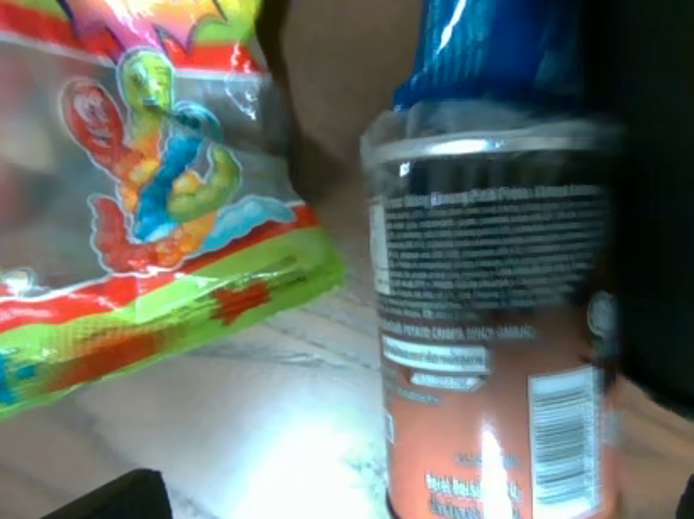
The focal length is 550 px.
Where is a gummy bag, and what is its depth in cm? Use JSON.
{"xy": [114, 236], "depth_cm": 13.9}
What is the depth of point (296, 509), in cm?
19.8
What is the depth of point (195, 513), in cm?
19.7
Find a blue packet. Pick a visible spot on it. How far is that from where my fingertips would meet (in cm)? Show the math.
Where the fingertips would meet: pixel (412, 501), depth ≈ 9.5 cm
Blue packet: pixel (499, 50), depth ≈ 15.1 cm
Forward = object depth − fingertip depth = 15.1 − 9.5 = 5.6 cm
Right of the fingertips ≈ 2.3 cm
Down from the fingertips ≈ -10.4 cm
Distance = √(forward² + right² + down²) = √(5.6² + 2.3² + (-10.4)²) = 12.0 cm
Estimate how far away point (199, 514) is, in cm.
19.7
